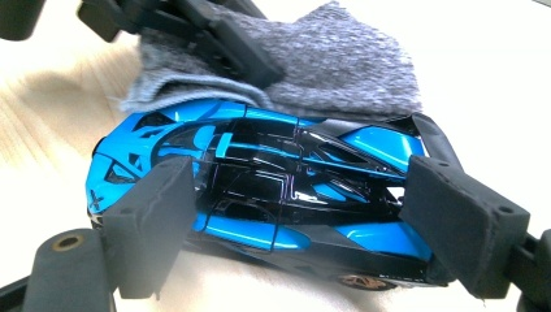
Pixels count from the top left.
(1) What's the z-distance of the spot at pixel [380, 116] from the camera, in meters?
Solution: Depth: 0.123 meters.
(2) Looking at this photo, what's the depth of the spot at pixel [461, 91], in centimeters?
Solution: 17.8 centimeters or so.
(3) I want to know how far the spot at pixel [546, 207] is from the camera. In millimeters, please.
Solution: Somewhere near 133 millimeters.
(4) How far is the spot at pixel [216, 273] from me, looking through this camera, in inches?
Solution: Somewhere near 4.4 inches.
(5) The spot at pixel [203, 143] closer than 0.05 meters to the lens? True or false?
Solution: false
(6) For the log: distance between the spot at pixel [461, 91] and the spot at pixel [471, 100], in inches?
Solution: Roughly 0.3 inches in a straight line.
